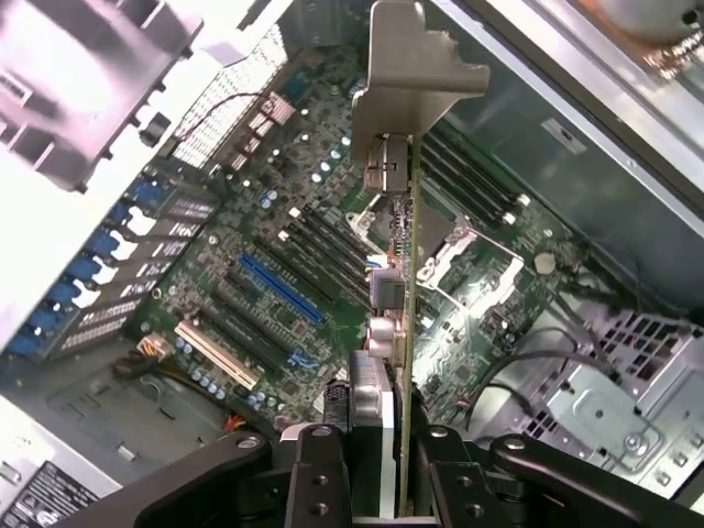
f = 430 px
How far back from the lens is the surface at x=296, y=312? That's 38.8 centimetres.
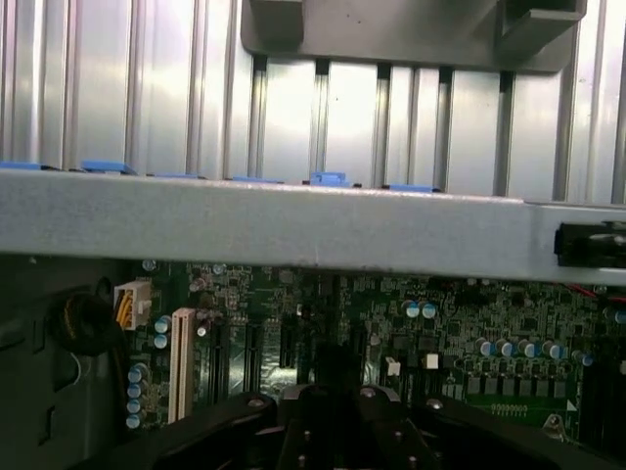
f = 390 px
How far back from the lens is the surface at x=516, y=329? That's 23.0 centimetres.
